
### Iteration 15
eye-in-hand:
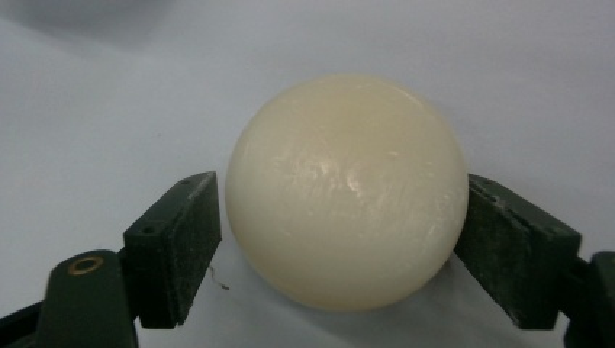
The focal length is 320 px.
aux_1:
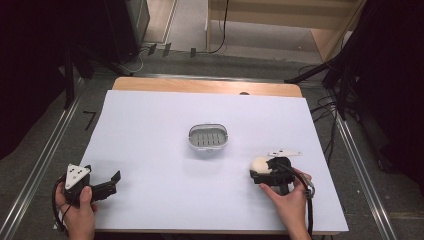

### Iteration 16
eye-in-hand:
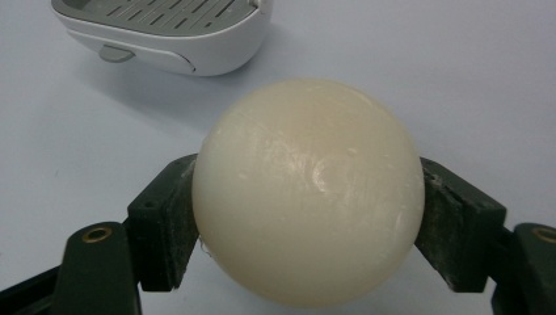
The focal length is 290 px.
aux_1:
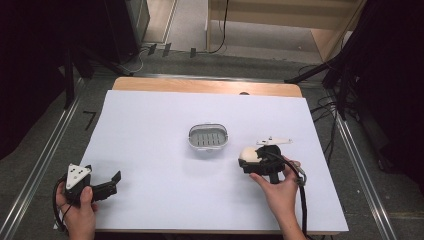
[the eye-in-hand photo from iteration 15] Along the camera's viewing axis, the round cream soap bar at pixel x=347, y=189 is 6.7 cm out.
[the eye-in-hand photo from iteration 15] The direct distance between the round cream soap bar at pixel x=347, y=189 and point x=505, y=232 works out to 3.7 cm.
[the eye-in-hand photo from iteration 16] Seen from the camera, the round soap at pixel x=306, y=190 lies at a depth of 6.3 cm.
